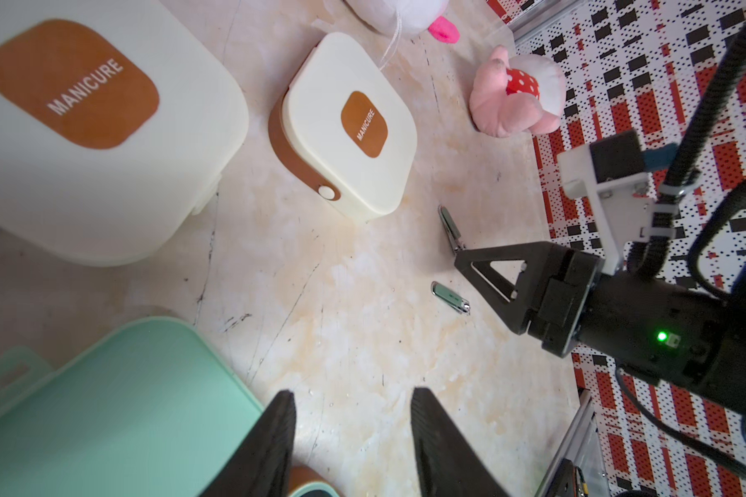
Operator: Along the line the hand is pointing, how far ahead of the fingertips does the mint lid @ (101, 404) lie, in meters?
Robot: 0.009 m.
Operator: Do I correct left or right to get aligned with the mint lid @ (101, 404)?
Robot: Left.
